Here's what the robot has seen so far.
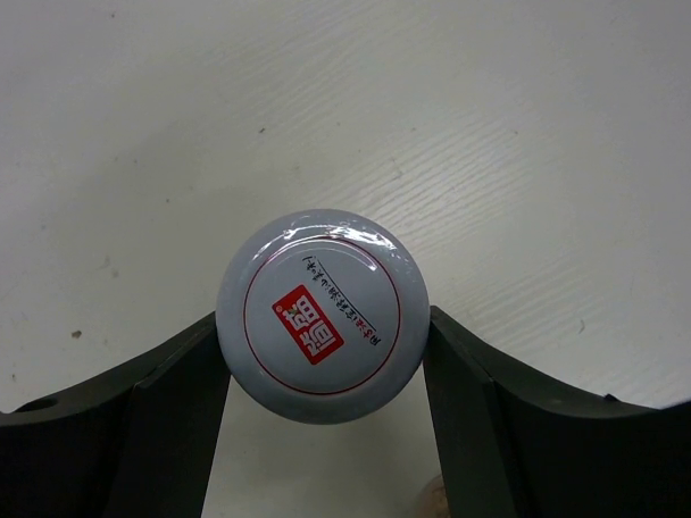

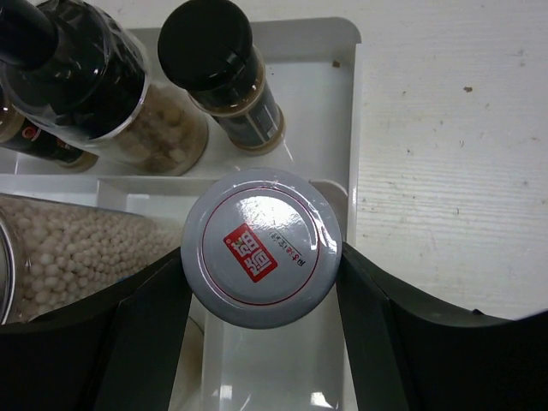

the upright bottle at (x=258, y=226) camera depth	12.2 cm
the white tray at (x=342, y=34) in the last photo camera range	20.6 cm
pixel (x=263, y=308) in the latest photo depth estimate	11.8 cm
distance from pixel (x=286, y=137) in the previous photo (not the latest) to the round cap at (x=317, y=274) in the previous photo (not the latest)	12.9 cm
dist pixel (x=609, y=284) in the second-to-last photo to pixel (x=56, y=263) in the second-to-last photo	27.9 cm
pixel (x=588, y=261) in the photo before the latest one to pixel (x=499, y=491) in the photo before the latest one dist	17.1 cm
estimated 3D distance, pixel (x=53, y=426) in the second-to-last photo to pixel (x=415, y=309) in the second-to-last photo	8.7 cm
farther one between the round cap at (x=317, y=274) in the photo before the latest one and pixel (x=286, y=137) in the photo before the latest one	pixel (x=286, y=137) in the photo before the latest one
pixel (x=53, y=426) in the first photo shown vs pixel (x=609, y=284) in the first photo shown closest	pixel (x=53, y=426) in the first photo shown
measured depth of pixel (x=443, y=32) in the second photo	22.8 cm
